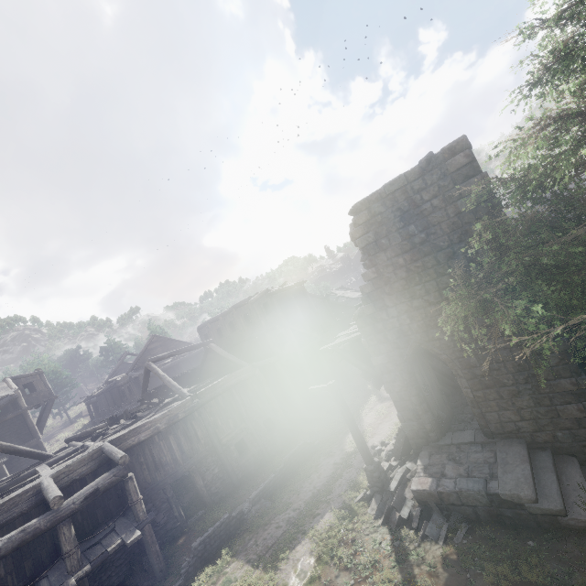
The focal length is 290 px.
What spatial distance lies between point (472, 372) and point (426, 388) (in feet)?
6.84

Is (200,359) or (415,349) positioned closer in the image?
(415,349)

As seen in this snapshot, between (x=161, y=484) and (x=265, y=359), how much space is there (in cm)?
963

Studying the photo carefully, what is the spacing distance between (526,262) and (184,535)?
1790 centimetres

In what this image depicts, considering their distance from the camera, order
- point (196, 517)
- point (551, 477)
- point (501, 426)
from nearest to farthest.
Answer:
point (551, 477)
point (501, 426)
point (196, 517)

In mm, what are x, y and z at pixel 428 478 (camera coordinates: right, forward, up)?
(4626, 9969, -6308)

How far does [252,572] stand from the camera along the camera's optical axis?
10148 mm

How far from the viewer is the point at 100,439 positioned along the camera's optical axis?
15.2m

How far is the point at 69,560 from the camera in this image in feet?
33.8

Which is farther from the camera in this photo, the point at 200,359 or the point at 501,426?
the point at 200,359

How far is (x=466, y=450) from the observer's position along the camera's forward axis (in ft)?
34.3

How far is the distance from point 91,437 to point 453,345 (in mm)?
21802

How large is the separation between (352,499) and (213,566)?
19.1ft

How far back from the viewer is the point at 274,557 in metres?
10.5

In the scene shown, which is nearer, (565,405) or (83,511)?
(565,405)

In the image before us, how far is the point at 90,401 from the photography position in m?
33.8

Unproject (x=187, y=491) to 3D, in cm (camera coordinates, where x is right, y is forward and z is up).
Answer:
(-665, 1842, -1246)

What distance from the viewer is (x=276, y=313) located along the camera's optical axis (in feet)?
81.4

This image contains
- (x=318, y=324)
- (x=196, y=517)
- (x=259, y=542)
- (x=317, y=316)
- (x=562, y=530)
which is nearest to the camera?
(x=562, y=530)

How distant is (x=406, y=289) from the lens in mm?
10734

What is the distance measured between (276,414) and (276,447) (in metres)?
2.04

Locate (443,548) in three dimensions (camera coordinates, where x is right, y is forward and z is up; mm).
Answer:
(4285, 8336, -7255)

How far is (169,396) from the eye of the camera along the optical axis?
885 inches
